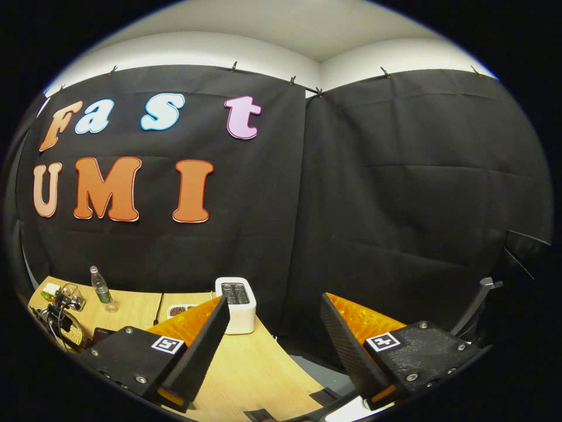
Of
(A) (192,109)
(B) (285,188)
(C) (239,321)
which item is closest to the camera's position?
(C) (239,321)

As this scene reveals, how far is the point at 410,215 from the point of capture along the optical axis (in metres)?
0.668

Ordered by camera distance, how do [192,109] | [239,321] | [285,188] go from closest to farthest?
[239,321] → [192,109] → [285,188]

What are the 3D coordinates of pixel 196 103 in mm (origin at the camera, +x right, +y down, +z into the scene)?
(-476, -713, 838)

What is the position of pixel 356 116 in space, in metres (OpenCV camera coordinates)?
(0.461, -0.646, 0.940)

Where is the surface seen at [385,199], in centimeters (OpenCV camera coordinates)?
(49.1, -6.3, 78.2)

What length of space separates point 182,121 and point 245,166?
1.570ft

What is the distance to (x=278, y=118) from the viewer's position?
3.749ft

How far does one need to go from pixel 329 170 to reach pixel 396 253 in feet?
2.229

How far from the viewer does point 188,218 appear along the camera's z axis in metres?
0.887

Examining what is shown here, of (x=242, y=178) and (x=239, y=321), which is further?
(x=242, y=178)

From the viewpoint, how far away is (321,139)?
1.188 m

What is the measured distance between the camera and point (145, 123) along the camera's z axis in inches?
27.45

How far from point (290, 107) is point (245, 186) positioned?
767 mm

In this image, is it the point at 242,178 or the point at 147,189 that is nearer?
the point at 147,189

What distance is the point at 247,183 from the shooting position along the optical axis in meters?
1.060

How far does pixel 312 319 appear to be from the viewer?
3.435 feet

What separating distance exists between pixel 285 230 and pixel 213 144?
0.751m

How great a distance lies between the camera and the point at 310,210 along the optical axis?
1.204 meters

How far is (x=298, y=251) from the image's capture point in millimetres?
1241

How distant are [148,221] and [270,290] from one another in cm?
93.5

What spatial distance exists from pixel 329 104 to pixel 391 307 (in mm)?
1487

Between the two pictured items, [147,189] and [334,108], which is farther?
[334,108]
